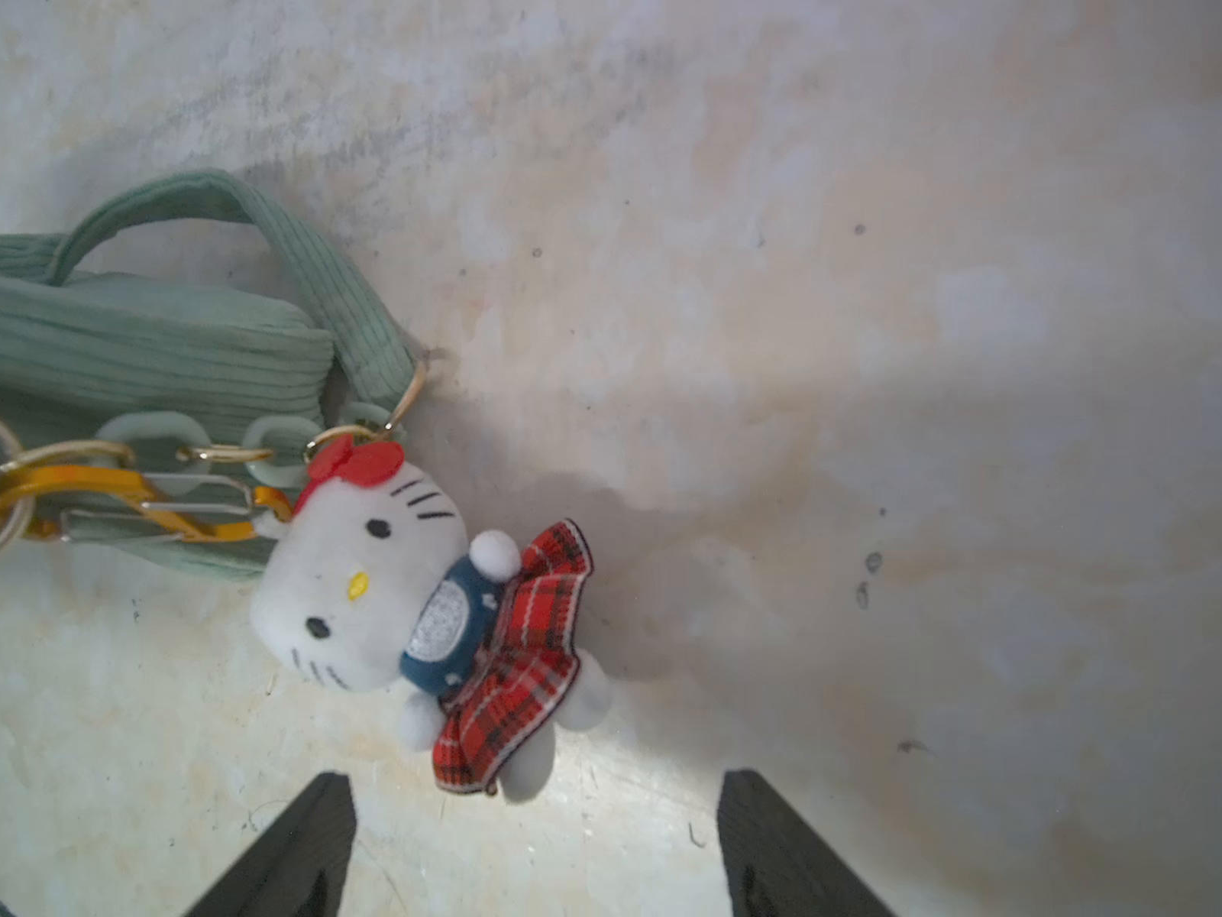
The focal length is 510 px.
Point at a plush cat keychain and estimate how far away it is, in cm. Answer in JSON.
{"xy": [382, 600], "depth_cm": 11.1}
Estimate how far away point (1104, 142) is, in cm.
9.6
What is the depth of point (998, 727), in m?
0.100
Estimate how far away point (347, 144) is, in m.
0.180
